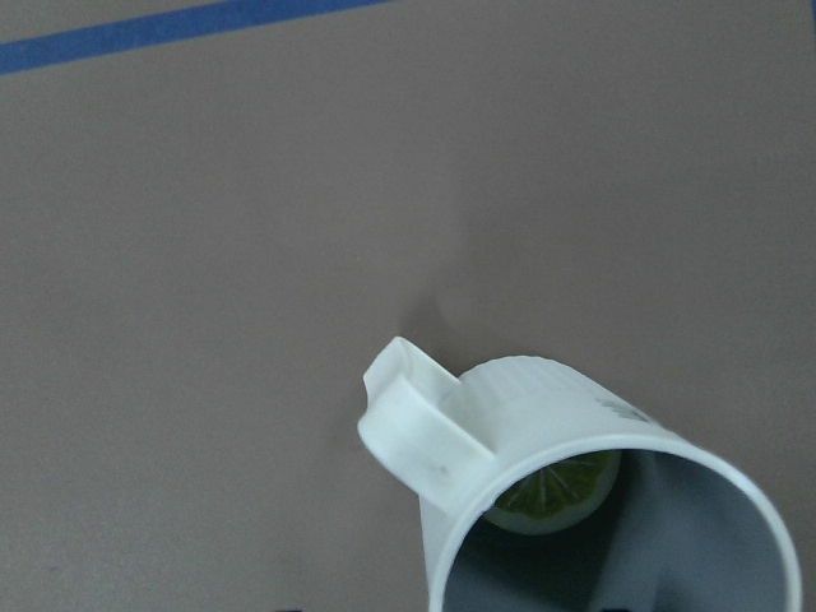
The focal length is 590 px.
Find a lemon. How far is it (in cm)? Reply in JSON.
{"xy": [553, 497], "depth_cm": 20.8}
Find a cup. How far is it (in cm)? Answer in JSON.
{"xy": [559, 415], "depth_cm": 15.6}
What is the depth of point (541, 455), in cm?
13.6
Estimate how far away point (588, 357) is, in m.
0.220
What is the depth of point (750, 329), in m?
0.221
